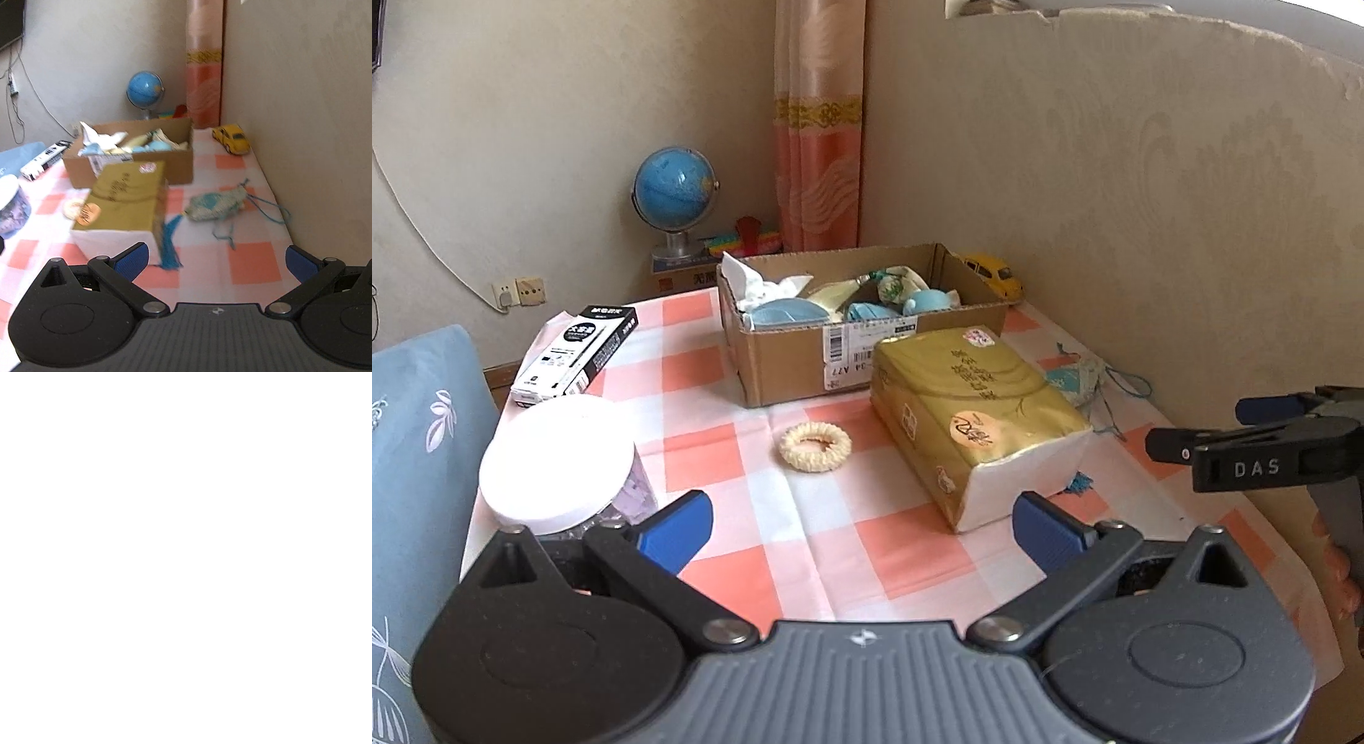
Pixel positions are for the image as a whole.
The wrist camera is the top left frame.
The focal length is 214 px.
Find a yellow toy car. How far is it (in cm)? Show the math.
Position in the image: (231, 139)
Edges: (223, 147), (242, 129)
Size in the image = sqrt((242 - 223)^2 + (147 - 129)^2) = 26 px
Physical size ≈ 5.5 cm
Distance from the camera = focal length * physical size / size in the image = 214 * 5.5 / 26 = 45.3 cm
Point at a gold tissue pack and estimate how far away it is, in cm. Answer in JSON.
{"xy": [125, 195], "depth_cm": 22.5}
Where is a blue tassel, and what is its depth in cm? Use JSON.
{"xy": [169, 246], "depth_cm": 24.5}
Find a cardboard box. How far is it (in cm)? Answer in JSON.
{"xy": [179, 169], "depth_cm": 32.1}
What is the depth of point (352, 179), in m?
0.157
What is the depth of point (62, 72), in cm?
92.8
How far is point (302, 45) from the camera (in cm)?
20.1
